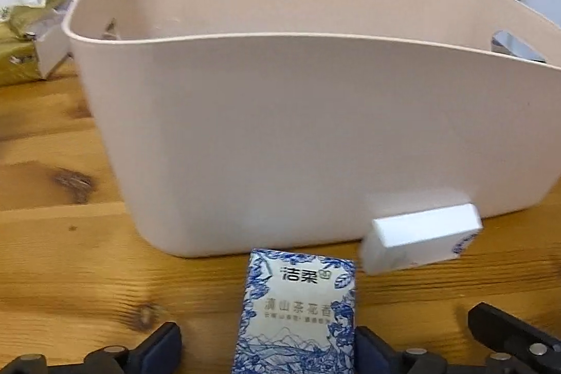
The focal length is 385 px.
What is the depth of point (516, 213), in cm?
21.8
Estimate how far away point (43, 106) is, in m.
0.268
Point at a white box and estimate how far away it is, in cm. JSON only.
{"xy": [419, 238], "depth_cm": 16.1}
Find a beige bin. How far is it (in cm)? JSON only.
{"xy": [319, 131], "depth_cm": 11.8}
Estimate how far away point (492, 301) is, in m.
0.175
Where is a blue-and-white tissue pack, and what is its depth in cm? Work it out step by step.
Pixel: (298, 325)
Edge pixels: (239, 321), (354, 336)
Apparent size = sqrt((354 - 239)**2 + (336 - 321)**2) = 116 px
Real size ~ 4.1 cm
Distance = focal length * real size / apparent size = 385 * 4.1 / 116 = 13.6 cm
